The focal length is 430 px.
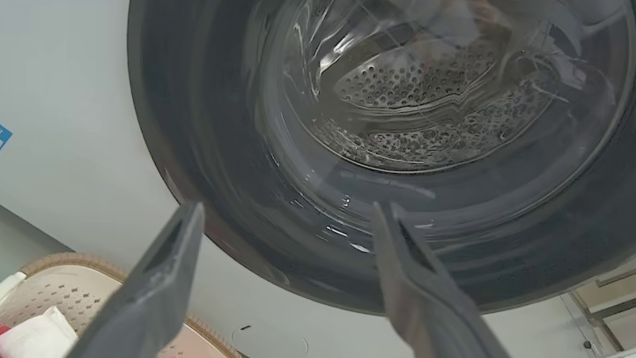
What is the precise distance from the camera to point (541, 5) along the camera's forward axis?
339 mm

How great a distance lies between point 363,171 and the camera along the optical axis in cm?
45.5

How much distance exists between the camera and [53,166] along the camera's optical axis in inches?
16.64

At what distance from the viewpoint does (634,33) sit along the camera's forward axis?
322mm

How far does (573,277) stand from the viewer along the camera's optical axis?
45.1 cm

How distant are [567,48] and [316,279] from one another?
0.31 meters

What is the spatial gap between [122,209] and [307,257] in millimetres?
208

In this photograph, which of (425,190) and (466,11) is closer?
(466,11)

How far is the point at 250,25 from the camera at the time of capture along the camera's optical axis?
338mm

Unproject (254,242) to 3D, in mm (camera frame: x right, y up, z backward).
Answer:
(-64, -64, -432)

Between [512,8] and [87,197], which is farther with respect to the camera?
[87,197]

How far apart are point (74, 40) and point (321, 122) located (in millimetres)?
225

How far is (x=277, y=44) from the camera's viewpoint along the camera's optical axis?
0.36 meters

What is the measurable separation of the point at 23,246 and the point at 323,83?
16.36 inches

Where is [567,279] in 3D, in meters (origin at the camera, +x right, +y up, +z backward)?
(0.255, -0.104, -0.453)

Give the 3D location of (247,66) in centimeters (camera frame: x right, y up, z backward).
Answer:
(-5.9, 9.3, -36.0)

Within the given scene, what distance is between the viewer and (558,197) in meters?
0.42

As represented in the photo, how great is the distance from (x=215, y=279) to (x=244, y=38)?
0.30 m

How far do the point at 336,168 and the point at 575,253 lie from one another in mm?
250

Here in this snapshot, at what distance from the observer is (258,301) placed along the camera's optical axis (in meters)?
0.55

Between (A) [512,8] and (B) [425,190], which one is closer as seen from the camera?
(A) [512,8]
